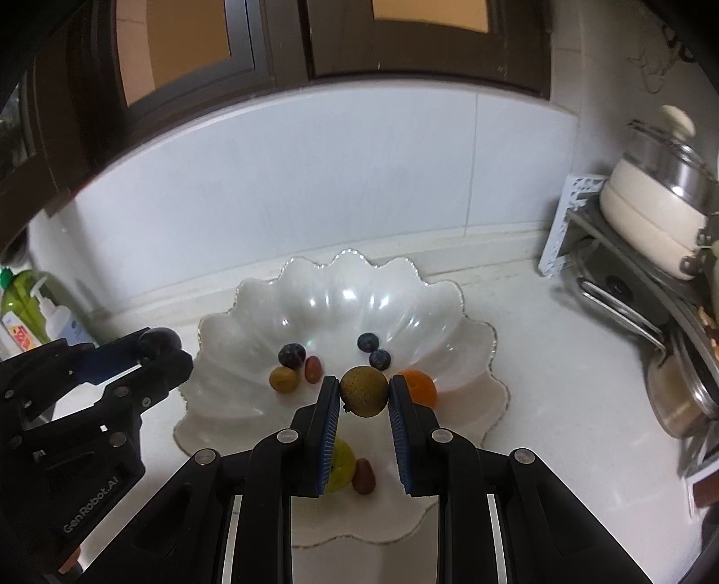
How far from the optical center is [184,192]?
0.24 m

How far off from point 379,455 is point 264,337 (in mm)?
174

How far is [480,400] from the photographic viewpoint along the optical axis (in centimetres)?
19.4

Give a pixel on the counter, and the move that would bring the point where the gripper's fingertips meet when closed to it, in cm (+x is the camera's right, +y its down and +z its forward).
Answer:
(561, 359), offset (23.3, 2.3, 13.5)

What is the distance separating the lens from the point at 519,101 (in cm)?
22.2

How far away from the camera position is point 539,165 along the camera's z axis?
0.29 meters

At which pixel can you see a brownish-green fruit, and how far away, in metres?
(364, 390), 0.109 metres

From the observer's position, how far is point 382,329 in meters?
0.30

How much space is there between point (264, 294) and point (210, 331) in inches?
2.93

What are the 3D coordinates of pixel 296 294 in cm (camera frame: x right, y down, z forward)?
(-7.6, -1.7, 30.5)

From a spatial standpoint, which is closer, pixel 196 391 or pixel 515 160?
pixel 196 391

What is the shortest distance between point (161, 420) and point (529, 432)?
400 millimetres

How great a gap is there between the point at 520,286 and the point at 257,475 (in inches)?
15.46

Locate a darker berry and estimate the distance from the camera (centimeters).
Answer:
(292, 354), 26.7 centimeters

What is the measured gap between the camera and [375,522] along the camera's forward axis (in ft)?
0.47

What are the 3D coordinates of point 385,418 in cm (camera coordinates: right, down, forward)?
(2.0, 9.9, 23.8)

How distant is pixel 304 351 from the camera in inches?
10.88

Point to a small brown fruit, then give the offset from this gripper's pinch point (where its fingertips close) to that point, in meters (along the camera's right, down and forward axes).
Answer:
(282,378), offset (-0.079, 0.029, 0.122)

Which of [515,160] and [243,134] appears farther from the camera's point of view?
[515,160]

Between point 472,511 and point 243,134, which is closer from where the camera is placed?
point 472,511

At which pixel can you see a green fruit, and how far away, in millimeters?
(340, 464), 176 millimeters

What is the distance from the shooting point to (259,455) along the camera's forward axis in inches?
2.51
